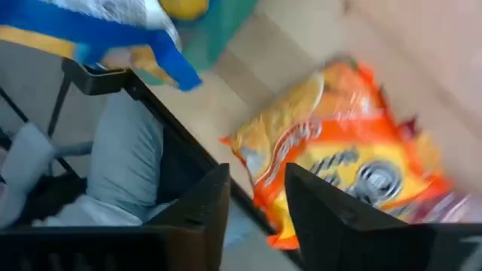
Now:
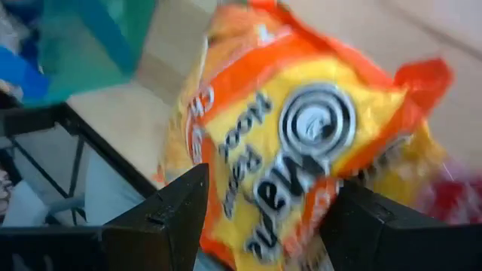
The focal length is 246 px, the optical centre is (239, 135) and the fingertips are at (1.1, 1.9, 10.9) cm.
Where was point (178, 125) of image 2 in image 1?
[274, 126]
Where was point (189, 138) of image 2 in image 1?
[281, 139]
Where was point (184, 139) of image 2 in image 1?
[275, 137]
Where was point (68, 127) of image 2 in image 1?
[133, 92]
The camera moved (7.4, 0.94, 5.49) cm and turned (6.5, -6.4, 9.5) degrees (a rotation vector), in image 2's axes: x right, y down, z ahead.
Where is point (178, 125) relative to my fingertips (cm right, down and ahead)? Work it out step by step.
Same point in image 1: (274, 126)
Lens distortion: small
Without the rotation = (274, 126) rotated by (-6.5, 6.4, -9.5) degrees = (303, 146)
Parallax in x = 303 - 178 = 125 px
Pixels from centre = 303 - 239 = 64 px
Depth = (focal length * move right - pixels from centre * move ahead) / parallax = (246 * 7.4 - 64 * 5.49) / 125 = (1820.4 - 351.36) / 125 = 1469.04 / 125 = 11.8 cm
Right of the camera = (x - centre x) * depth / focal length = (178 - 239) * 11.8 / 246 = -2.9 cm
Down from the camera = (y - centre y) * depth / focal length = (125 - 135) * 11.8 / 246 = -0.5 cm
Offset = (right, down, depth) - fingertips = (-2.9, -0.5, 11.8) - (1.1, 1.9, 10.9) = (-4.0, -2.4, 0.9) cm
Between the fingers? no
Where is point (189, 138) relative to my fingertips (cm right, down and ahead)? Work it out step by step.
Same point in image 1: (281, 139)
Lens distortion: small
Without the rotation = (281, 139) rotated by (-6.5, 6.4, -9.5) degrees = (313, 158)
Parallax in x = 313 - 189 = 124 px
Pixels from centre = 313 - 239 = 74 px
Depth = (focal length * move right - pixels from centre * move ahead) / parallax = (246 * 7.4 - 74 * 5.49) / 124 = (1820.4 - 406.26) / 124 = 1414.14 / 124 = 11.4 cm
Right of the camera = (x - centre x) * depth / focal length = (189 - 239) * 11.4 / 246 = -2.3 cm
Down from the camera = (y - centre y) * depth / focal length = (138 - 135) * 11.4 / 246 = 0.1 cm
Offset = (right, down, depth) - fingertips = (-2.3, 0.1, 11.4) - (1.1, 1.9, 10.9) = (-3.4, -1.8, 0.5) cm
Between the fingers? maybe
